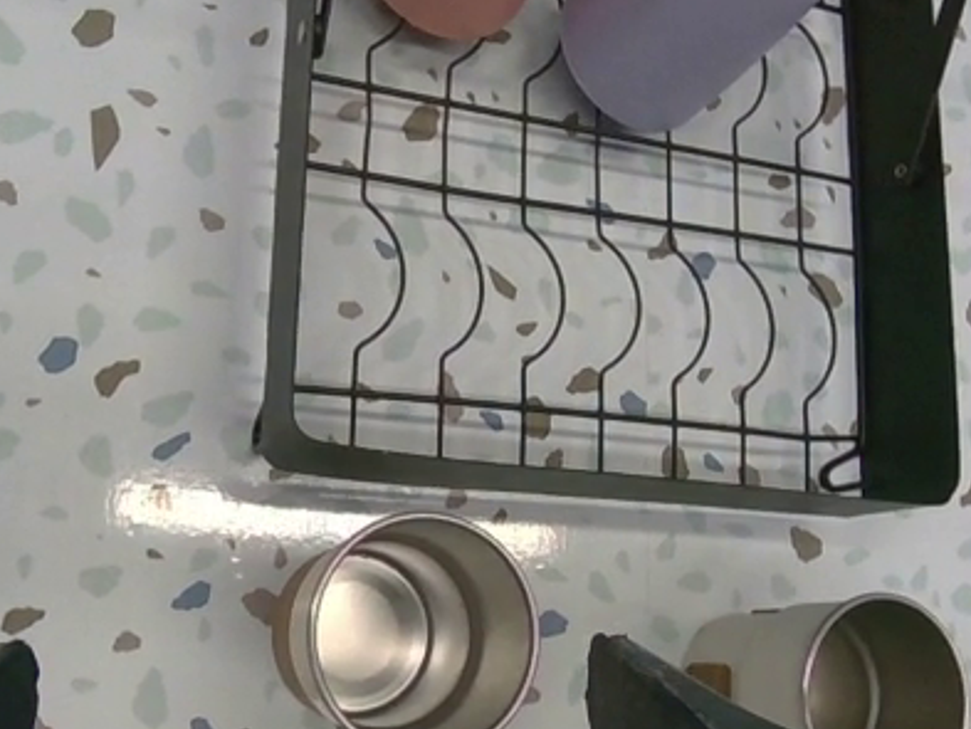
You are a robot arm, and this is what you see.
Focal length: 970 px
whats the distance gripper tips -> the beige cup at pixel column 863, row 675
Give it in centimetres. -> 34 centimetres
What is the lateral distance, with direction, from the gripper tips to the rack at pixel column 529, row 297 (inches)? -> 3 inches to the right
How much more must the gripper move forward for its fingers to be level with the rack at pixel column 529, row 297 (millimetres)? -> 265 millimetres
